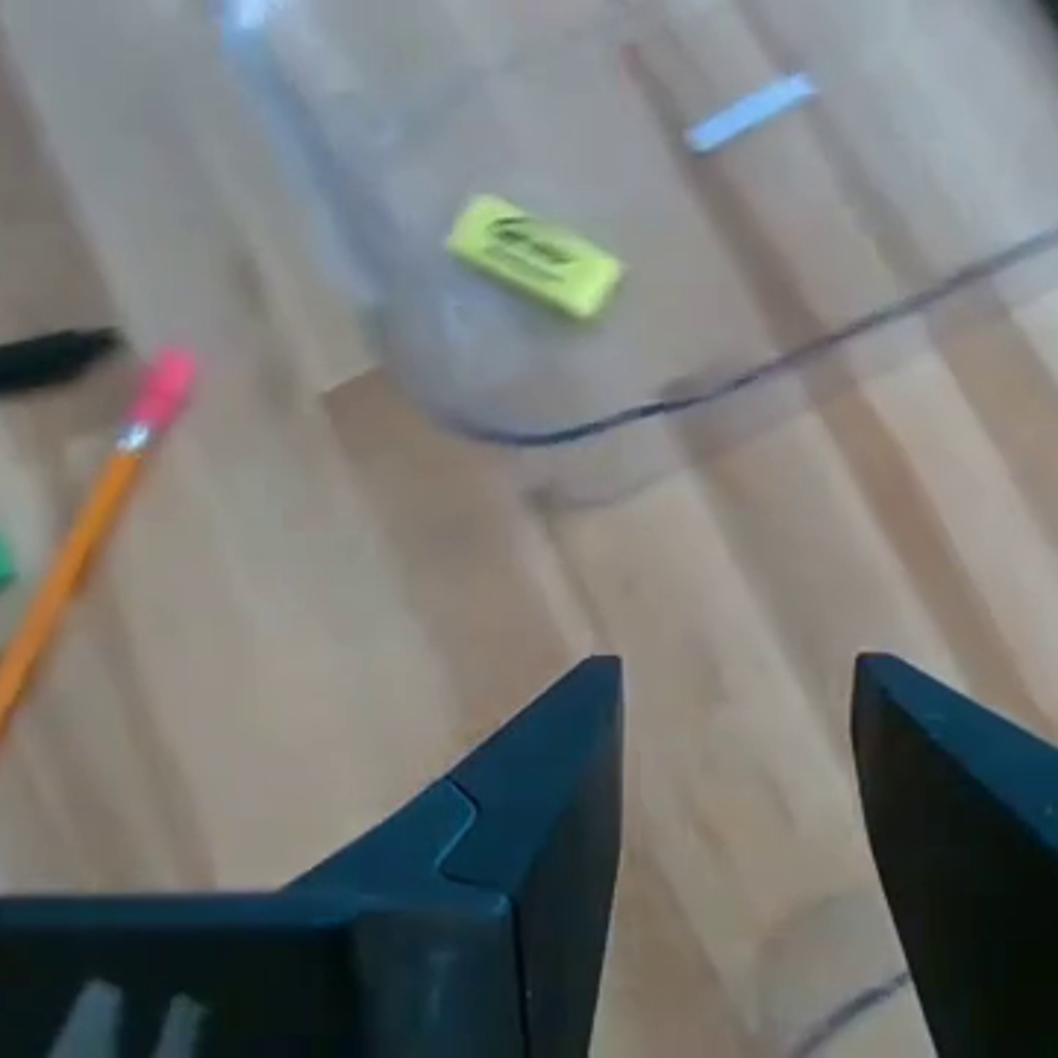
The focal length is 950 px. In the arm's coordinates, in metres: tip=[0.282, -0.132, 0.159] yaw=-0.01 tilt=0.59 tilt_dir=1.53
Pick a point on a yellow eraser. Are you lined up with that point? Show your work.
Yellow eraser: at (518, 248)
Spot straight below the gripper: (684, 730)
Gap right in the image: about -0.051 m
Gap up in the image: about 0.147 m
Image right, in the arm's axes = (cos(yaw), sin(yaw)) = (cos(-0.01), sin(-0.01)) = (1.000, -0.010)
Image up, in the arm's axes = (-sin(yaw), cos(yaw)) = (0.010, 1.000)
Move = gap right * image right + gap up * image up = -0.051 * (1.000, -0.010) + 0.147 * (0.010, 1.000) = (-0.050, 0.148) m
Target = tip + move = (0.282, -0.132) + (-0.050, 0.148) = (0.232, 0.016) m
Distance to move = sqrt((-0.050)^2 + 0.148^2) = 0.156 m
Lined up (within 0.02 m)? 0.156 >= 0.02, so no
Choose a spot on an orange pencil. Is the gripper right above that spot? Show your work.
Orange pencil: at (174, 371)
Spot straight below the gripper: (684, 730)
Gap right in the image: about -0.153 m
Gap up in the image: about 0.103 m
Image right, in the arm's axes = (cos(yaw), sin(yaw)) = (cos(-0.01), sin(-0.01)) = (1.000, -0.010)
Image up, in the arm's axes = (-sin(yaw), cos(yaw)) = (0.010, 1.000)
Move = gap right * image right + gap up * image up = -0.153 * (1.000, -0.010) + 0.103 * (0.010, 1.000) = (-0.152, 0.105) m
Target = tip + move = (0.282, -0.132) + (-0.152, 0.105) = (0.130, -0.027) m
Distance to move = sqrt((-0.152)^2 + 0.105^2) = 0.185 m
Lined up (within 0.02 m)? 0.185 >= 0.02, so no
